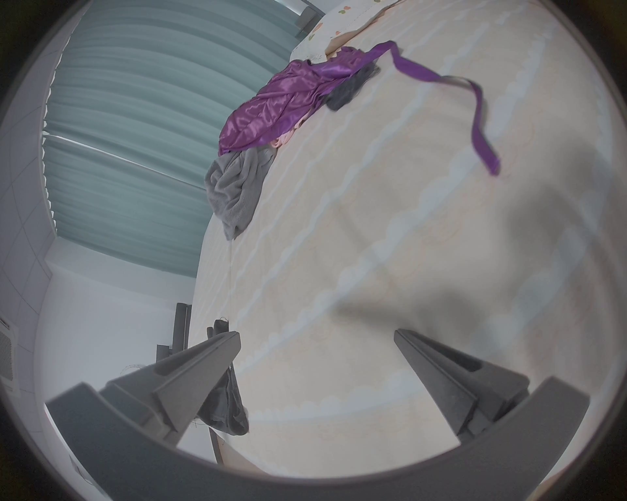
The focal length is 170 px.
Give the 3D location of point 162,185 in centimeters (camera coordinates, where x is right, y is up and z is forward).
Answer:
(-147.1, 63.9, 124.6)

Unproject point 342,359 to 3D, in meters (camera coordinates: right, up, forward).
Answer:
(0.020, -0.077, 0.107)

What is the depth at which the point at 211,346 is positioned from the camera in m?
0.066

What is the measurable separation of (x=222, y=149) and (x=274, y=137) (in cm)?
12.3

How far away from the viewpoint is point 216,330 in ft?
0.925

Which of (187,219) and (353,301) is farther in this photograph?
(187,219)

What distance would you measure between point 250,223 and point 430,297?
330 millimetres

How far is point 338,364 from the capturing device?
0.351 ft

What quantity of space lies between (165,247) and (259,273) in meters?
2.401

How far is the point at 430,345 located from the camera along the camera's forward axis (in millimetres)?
60

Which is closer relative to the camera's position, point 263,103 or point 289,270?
point 289,270

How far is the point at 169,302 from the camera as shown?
1899 millimetres

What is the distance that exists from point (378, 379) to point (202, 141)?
1739 millimetres

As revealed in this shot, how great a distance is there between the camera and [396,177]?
0.111 m

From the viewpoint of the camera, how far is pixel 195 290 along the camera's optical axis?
0.960 meters

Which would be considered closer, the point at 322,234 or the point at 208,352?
the point at 208,352

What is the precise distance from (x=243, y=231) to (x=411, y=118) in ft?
1.160

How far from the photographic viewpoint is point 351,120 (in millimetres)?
170

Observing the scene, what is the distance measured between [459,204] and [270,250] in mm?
212

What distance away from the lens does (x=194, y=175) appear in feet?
4.282

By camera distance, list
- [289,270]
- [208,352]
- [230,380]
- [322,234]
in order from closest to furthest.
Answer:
1. [208,352]
2. [322,234]
3. [289,270]
4. [230,380]

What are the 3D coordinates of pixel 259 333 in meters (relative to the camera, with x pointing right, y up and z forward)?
(-0.069, -0.107, 0.200)

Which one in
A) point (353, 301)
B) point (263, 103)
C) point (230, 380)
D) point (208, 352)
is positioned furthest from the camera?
point (263, 103)
